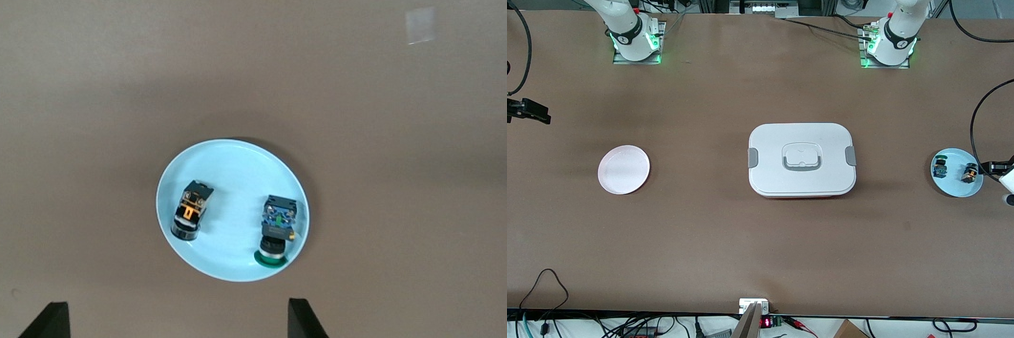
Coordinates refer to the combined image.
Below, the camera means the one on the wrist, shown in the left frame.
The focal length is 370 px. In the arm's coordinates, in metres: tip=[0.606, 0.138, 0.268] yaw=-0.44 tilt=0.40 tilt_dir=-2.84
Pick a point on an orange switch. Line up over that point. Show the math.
Orange switch: pixel (190, 210)
Where the gripper would land: (268, 139)
Offset right in the image ≈ -0.081 m
Offset up in the image ≈ -0.080 m
Image right, in the arm's axes = (cos(yaw), sin(yaw)) = (cos(-0.44), sin(-0.44)) = (0.905, -0.426)
Image up, in the arm's axes = (-sin(yaw), cos(yaw)) = (0.426, 0.905)
Move = offset right * image right + offset up * image up = -0.081 * (0.905, -0.426) + (-0.080) * (0.426, 0.905) = (-0.107, -0.038) m
Goal = tip + move = (0.606, 0.138) + (-0.107, -0.038) = (0.499, 0.100) m
Distance to move = sqrt((-0.107)^2 + (-0.038)^2) = 0.114 m
Already lined up (within 0.02 m)? 0.114 >= 0.02, so no
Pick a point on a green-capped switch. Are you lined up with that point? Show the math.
Green-capped switch: pixel (277, 229)
Where the gripper would land: (268, 139)
Offset right in the image ≈ 0.019 m
Offset up in the image ≈ -0.094 m
Image right, in the arm's axes = (cos(yaw), sin(yaw)) = (cos(-0.44), sin(-0.44)) = (0.905, -0.426)
Image up, in the arm's axes = (-sin(yaw), cos(yaw)) = (0.426, 0.905)
Move = offset right * image right + offset up * image up = 0.019 * (0.905, -0.426) + (-0.094) * (0.426, 0.905) = (-0.023, -0.093) m
Goal = tip + move = (0.606, 0.138) + (-0.023, -0.093) = (0.583, 0.045) m
Distance to move = sqrt((-0.023)^2 + (-0.093)^2) = 0.096 m
Lined up (within 0.02 m)? 0.096 >= 0.02, so no
